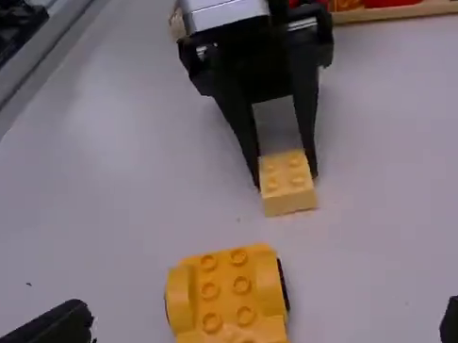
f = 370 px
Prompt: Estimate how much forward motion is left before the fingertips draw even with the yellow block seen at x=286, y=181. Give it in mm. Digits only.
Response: 137

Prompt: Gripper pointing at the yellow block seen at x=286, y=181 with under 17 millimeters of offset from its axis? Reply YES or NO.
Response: NO

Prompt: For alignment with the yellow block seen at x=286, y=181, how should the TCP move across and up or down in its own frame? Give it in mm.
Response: right by 12, down by 26

